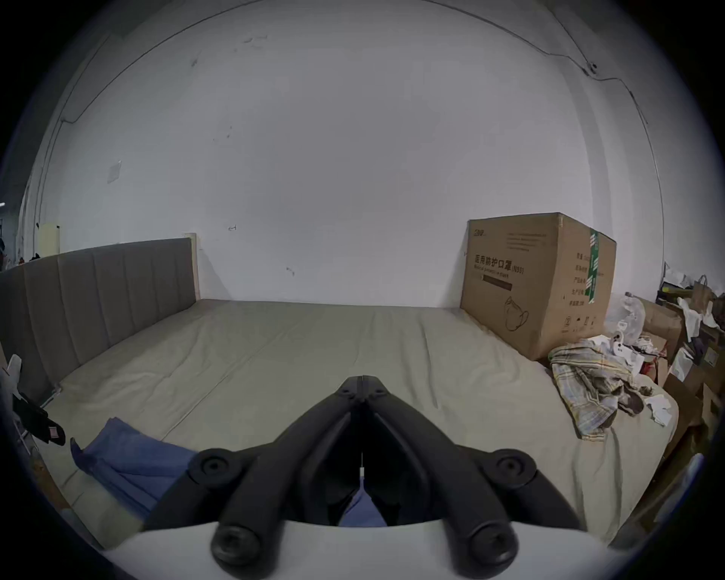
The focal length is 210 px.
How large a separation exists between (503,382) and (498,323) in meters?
0.392

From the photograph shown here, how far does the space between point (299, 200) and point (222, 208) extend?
0.435 m

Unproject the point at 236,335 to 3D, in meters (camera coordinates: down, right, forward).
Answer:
(0.154, -0.432, 0.649)

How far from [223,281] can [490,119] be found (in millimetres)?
1829

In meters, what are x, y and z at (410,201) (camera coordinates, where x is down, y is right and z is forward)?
(-0.443, 0.239, 0.998)

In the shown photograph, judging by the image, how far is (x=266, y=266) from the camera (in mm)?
1022

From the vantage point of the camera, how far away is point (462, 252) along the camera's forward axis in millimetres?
1077

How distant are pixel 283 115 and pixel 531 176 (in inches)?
59.53

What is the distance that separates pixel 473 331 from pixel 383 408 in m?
0.853

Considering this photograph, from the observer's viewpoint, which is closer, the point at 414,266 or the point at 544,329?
the point at 544,329

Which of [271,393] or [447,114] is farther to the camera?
[447,114]

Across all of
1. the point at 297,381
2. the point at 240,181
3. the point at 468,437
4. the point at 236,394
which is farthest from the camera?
the point at 240,181

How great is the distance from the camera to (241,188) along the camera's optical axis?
0.919m

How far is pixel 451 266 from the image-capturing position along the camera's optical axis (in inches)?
42.90

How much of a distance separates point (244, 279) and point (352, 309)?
0.597 meters

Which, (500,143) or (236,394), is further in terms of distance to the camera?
(500,143)

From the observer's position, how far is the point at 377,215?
1.006 metres

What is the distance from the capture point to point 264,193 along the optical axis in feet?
3.079

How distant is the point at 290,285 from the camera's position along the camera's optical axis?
1.053m

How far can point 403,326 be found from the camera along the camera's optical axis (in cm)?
83.0

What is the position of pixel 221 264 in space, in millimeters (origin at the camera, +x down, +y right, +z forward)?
(-139, -761, 999)

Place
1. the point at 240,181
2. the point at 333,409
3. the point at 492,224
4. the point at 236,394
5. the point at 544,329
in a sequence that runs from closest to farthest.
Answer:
the point at 333,409 → the point at 236,394 → the point at 544,329 → the point at 492,224 → the point at 240,181

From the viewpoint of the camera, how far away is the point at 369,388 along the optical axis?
0.097 m
